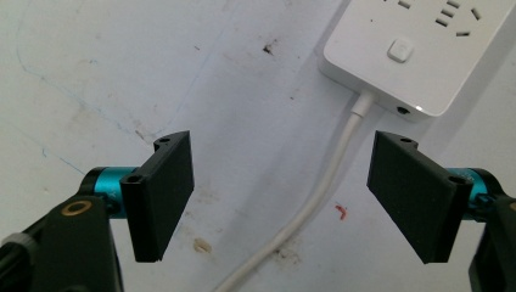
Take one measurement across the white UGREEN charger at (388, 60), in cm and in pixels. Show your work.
Actual span ≈ 9.4 cm
Opposite edges: (320, 60), (478, 60)
Apparent span = 478 - 320 = 158 px
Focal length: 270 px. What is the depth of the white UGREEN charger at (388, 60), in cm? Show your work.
Depth = focal length * actual span / apparent span = 270 * 9.4 / 158 = 16.1 cm
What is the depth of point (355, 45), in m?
0.170
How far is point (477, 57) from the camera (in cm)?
16.0
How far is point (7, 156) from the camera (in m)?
0.240
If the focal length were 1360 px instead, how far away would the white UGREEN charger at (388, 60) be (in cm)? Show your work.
Depth = focal length * actual span / apparent span = 1360 * 9.4 / 158 = 80.9 cm
